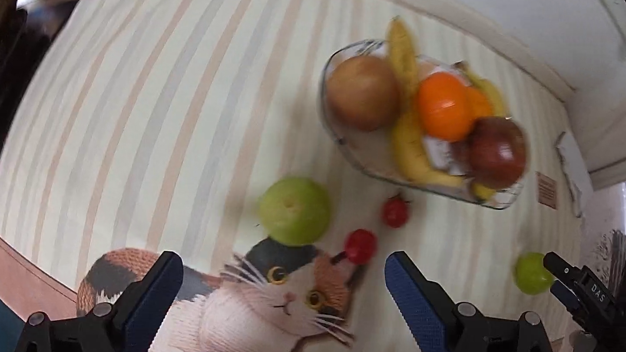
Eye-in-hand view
Q1. Tell me how far into the scene the green apple seen at (x=296, y=205) sits, measured from the camera. [m] Digits only.
A1. 0.177

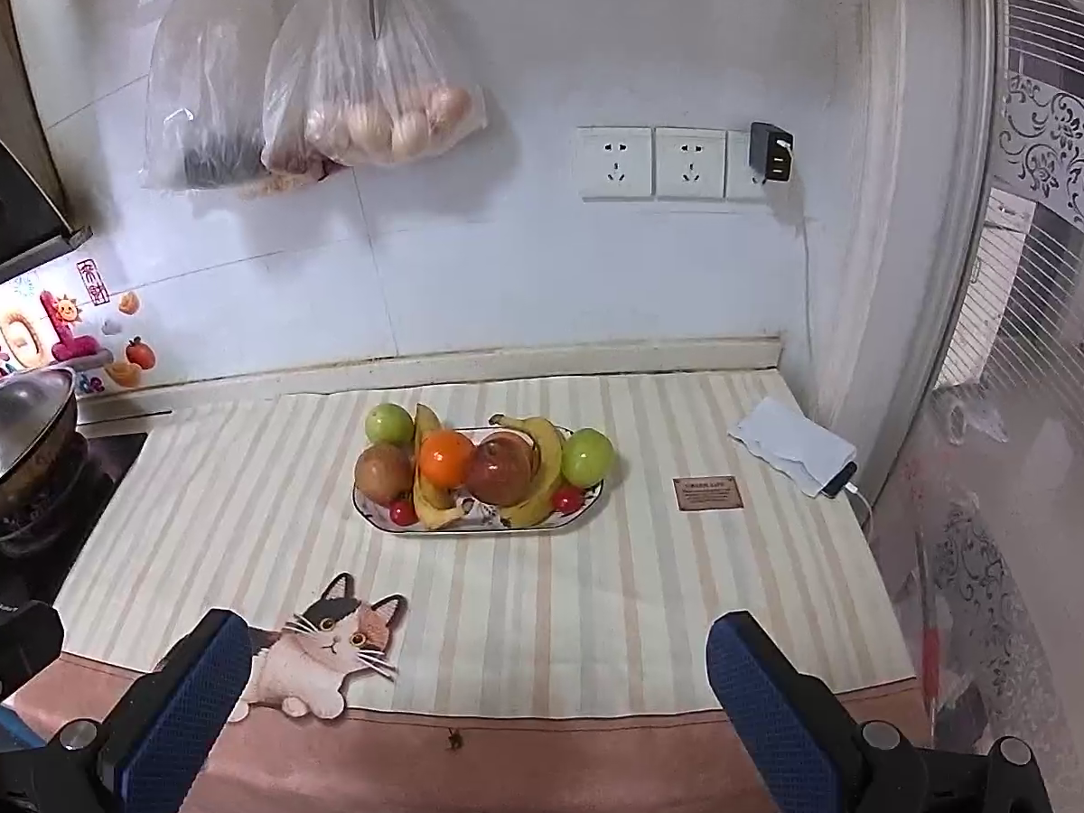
Q2. Tell me how far into the scene the oval plate seen at (x=482, y=521) sits, measured from the camera. [m] Digits only.
A2. 0.586

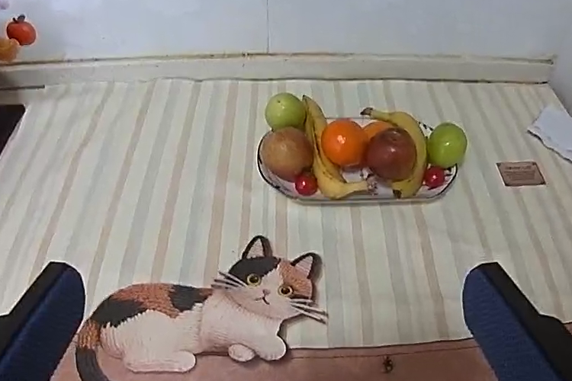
Q3. Tell me how far into the scene the white cloth seen at (x=557, y=129) sits, measured from the camera. [m] Digits only.
A3. 0.687

